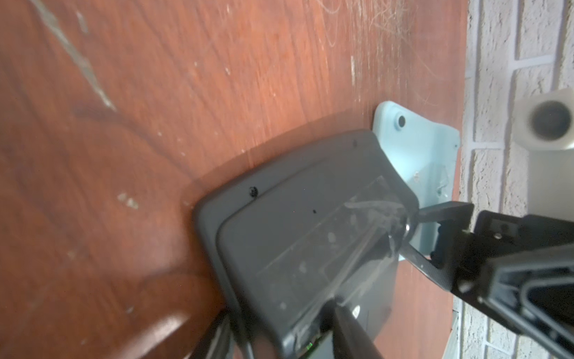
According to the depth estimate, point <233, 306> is 3.3 in from the camera.
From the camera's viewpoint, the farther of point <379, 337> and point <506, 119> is point <506, 119>.
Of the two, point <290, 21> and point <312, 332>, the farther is point <290, 21>.
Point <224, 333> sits 3.2 in from the camera.
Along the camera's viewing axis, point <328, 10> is 5.2 in out.
